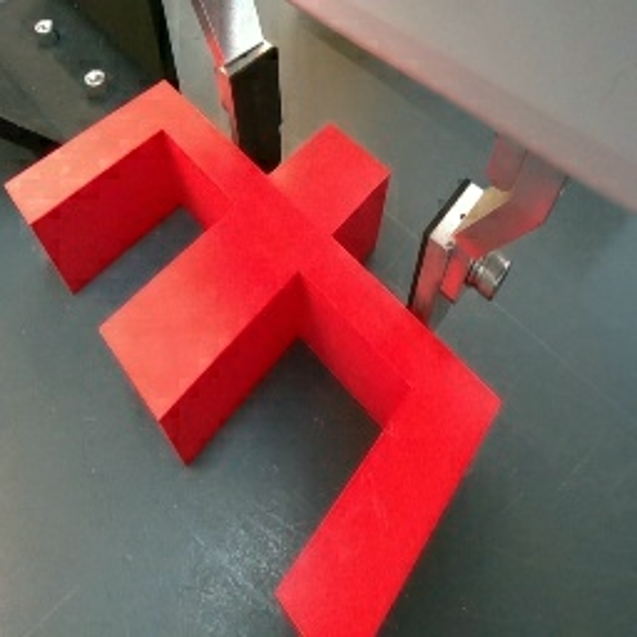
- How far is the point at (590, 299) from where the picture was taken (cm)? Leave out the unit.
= 15.7
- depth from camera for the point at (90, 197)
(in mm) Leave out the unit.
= 138
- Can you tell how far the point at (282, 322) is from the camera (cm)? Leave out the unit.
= 12.9
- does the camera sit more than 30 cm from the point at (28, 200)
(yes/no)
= No.
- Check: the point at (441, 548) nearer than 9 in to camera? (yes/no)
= Yes.
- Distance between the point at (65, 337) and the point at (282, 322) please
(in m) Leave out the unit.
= 0.083
